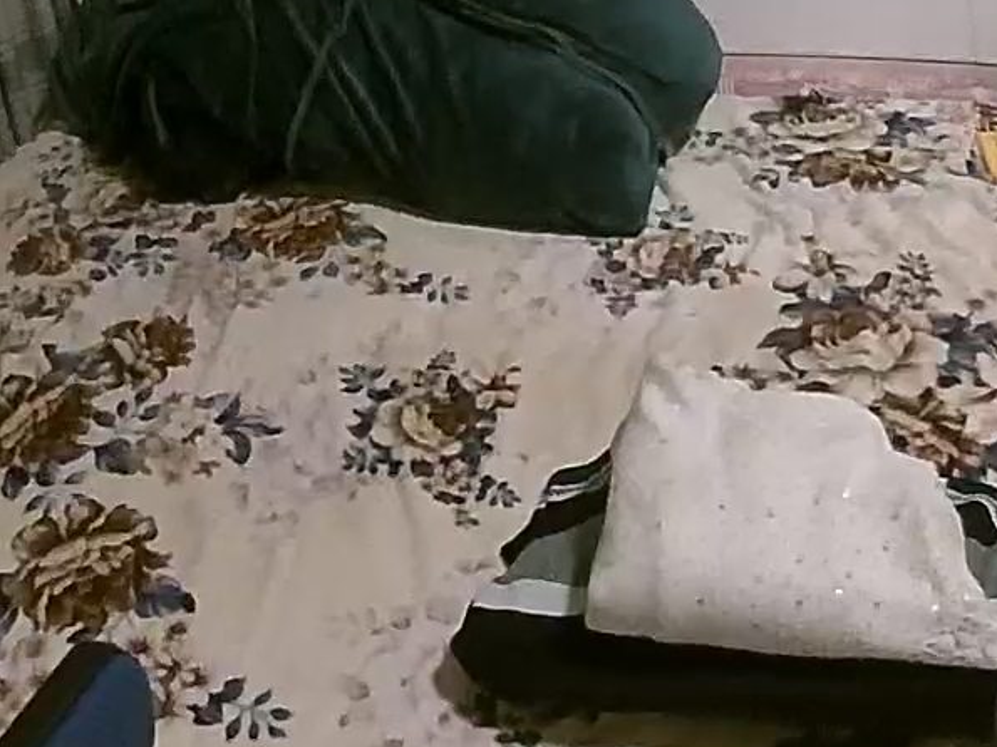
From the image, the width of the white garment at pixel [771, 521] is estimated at 23.9 cm.
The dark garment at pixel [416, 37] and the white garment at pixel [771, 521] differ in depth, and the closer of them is the white garment.
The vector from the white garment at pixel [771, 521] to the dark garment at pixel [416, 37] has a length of 84.5 cm.
